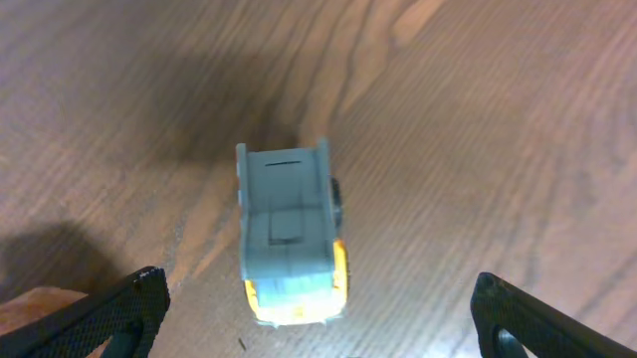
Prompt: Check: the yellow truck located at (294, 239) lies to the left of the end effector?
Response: yes

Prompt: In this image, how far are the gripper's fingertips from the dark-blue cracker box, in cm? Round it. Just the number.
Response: not in the image

